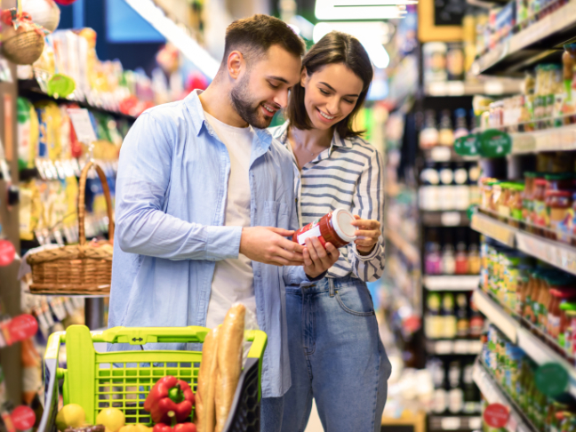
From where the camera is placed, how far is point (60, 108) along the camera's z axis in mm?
3836

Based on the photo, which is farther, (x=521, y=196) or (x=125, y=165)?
(x=521, y=196)

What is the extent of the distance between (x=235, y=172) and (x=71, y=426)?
823mm

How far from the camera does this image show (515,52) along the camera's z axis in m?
2.63

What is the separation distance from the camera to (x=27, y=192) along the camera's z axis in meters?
3.25

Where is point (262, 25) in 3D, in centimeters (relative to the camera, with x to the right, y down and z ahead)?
(-7, -55, 182)

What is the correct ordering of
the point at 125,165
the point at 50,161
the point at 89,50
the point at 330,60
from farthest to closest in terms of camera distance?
the point at 89,50 → the point at 50,161 → the point at 330,60 → the point at 125,165

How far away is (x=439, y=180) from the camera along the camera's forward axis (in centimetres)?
477

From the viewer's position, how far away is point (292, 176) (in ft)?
6.80

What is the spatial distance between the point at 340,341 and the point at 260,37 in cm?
99

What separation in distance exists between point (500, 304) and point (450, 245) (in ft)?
6.53

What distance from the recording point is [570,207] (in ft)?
6.38

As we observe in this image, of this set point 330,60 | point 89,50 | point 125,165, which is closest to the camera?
point 125,165

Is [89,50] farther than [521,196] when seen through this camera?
Yes

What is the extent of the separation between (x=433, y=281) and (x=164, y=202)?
3269 mm

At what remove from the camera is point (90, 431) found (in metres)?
1.31

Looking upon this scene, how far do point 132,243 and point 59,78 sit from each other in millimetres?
1533

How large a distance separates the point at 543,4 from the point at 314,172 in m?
0.96

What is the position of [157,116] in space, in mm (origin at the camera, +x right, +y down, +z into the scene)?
(-359, -273, 1749)

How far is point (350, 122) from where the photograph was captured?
229 cm

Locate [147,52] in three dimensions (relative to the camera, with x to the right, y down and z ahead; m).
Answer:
(-1.68, -1.95, 7.57)

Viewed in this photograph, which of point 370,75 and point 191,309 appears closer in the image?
point 191,309

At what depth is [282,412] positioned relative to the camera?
1.98 metres
